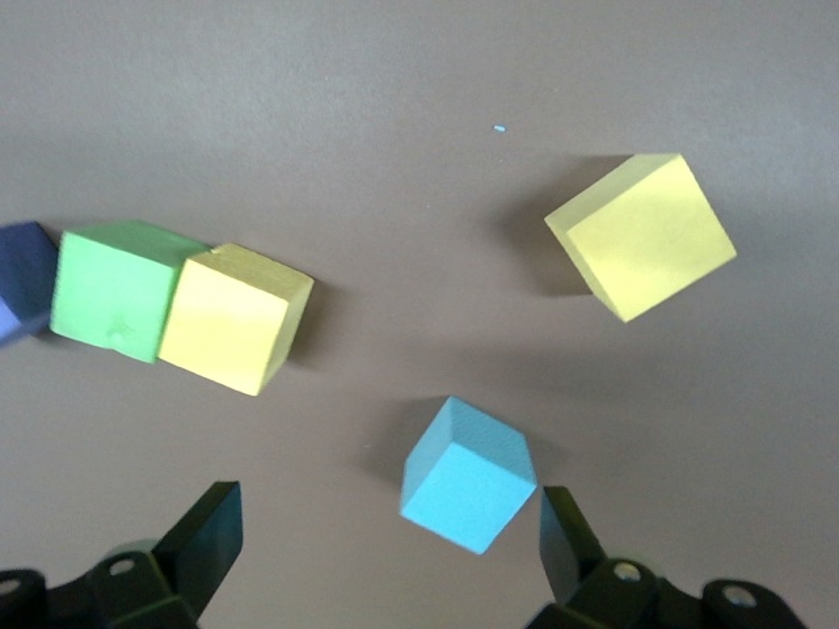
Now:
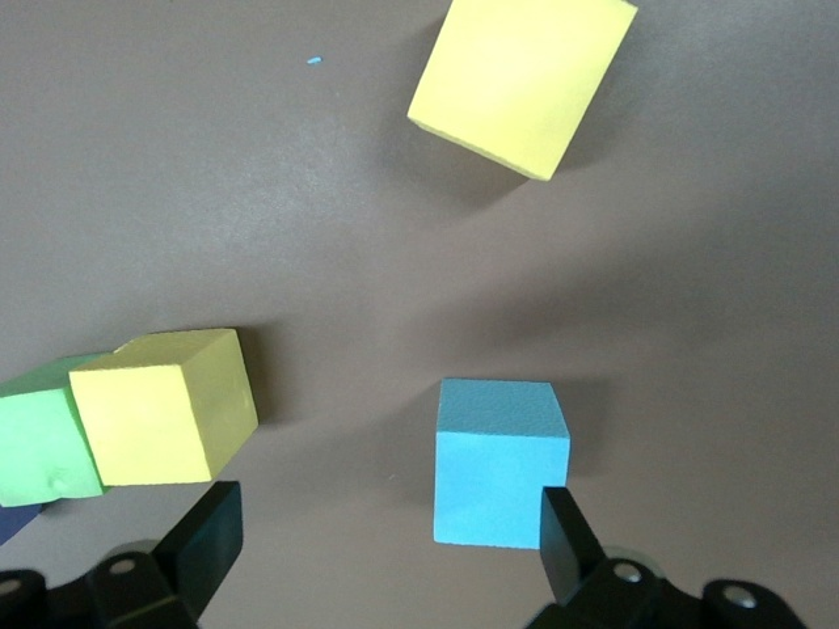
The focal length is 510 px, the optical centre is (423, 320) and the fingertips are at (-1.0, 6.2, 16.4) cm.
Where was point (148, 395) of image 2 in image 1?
[247, 311]
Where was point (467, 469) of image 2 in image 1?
[454, 475]
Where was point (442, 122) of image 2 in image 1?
[587, 253]
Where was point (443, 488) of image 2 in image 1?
[430, 481]
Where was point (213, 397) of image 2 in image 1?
[284, 331]
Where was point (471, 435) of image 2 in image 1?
[468, 452]
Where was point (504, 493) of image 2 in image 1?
[475, 503]
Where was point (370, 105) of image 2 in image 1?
[517, 183]
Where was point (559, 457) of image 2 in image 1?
[522, 496]
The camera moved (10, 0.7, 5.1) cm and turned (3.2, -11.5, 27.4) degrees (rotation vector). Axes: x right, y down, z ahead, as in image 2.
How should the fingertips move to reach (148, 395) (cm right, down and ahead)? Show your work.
In image 1: (247, 311)
Lens distortion: small
With the camera's turn undone = (247, 311) rotated by (-3.2, 11.5, -27.4) degrees = (373, 394)
Disparity in x = 373 - 148 = 225 px
Pixels from centre = 373 - 423 = -50 px
Depth = (focal length · move right - pixels from centre · move ahead) / disparity = (510 · 10 - (-50) · 5.1) / 225 = (5100 - (-255)) / 225 = 5355 / 225 = 23.8 cm
Right of the camera ≈ -13.0 cm
Down from the camera ≈ 3.5 cm
From the fingertips = (right, down, depth) - fingertips = (-13.0, 3.5, 23.8) - (-1.0, 6.2, 16.4) = (-12.0, -2.7, 7.4) cm
Between the fingers? no
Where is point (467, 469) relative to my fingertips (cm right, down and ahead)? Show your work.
In image 1: (454, 475)
Lens distortion: small
With the camera's turn undone = (454, 475) rotated by (-3.2, 11.5, -27.4) degrees = (638, 455)
Disparity in x = 638 - 467 = 171 px
Pixels from centre = 638 - 423 = 215 px
Depth = (focal length · move right - pixels from centre · move ahead) / disparity = (510 · 10 - 215 · 5.1) / 171 = (5100 - 1096.5) / 171 = 4003.5 / 171 = 23.4 cm
Right of the camera = (x - centre x) · depth / focal length = (467 - 423) · 23.4 / 510 = 2.0 cm
Down from the camera = (y - centre y) · depth / focal length = (469 - 320) · 23.4 / 510 = 6.8 cm
From the fingertips = (right, down, depth) - fingertips = (2.0, 6.8, 23.4) - (-1.0, 6.2, 16.4) = (3.0, 0.6, 7.0) cm
Between the fingers? no
